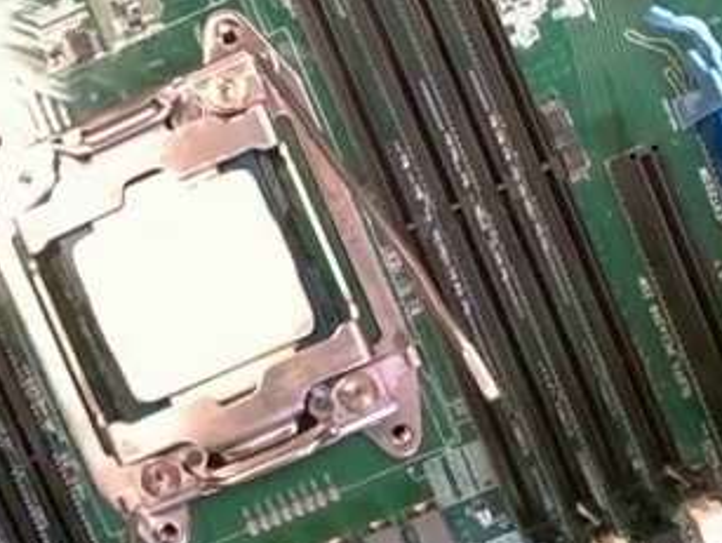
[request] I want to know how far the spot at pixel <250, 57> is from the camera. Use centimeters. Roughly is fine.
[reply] About 20 cm from the camera.
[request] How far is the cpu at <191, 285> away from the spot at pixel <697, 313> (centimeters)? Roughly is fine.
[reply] It's about 10 cm.
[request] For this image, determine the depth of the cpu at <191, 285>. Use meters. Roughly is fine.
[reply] Its depth is about 0.19 m.
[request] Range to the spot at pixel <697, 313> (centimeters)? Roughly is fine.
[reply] It's roughly 20 cm from the lens.
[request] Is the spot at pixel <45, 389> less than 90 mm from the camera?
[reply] no
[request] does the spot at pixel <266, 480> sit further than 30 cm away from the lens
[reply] no
